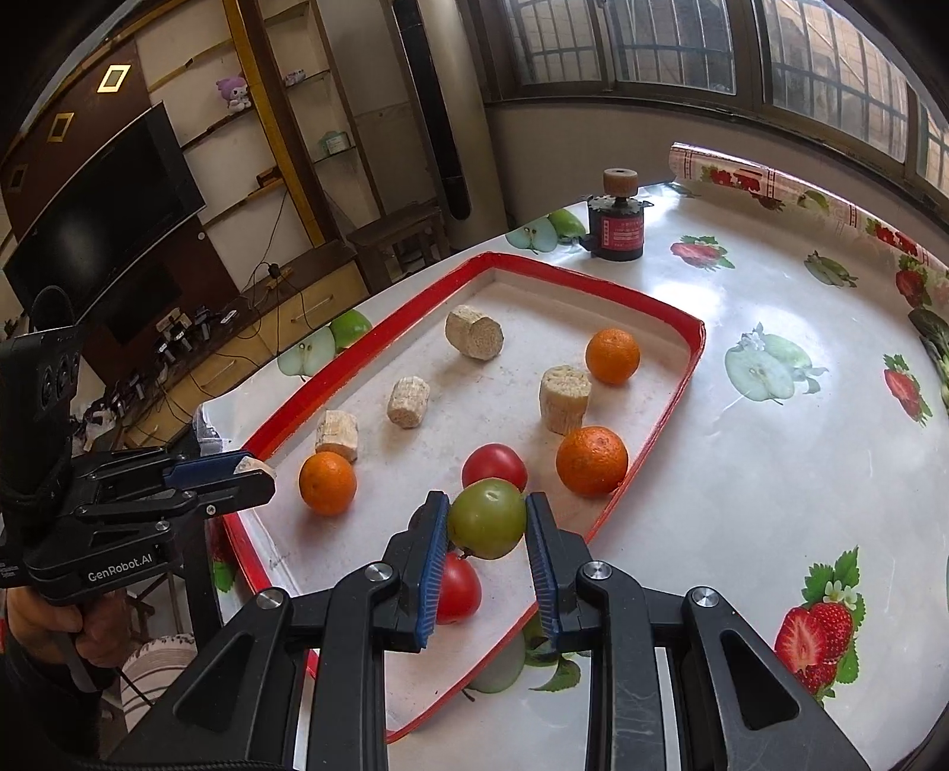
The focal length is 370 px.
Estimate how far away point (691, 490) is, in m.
0.172
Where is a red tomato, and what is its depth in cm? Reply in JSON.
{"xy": [499, 461], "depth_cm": 17.6}
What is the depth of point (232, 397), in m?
0.276
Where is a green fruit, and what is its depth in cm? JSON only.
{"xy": [489, 512], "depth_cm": 11.2}
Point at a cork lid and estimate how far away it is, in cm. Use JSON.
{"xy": [621, 183], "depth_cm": 27.0}
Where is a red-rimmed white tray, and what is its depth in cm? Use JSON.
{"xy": [548, 309], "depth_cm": 28.6}
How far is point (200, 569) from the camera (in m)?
0.167
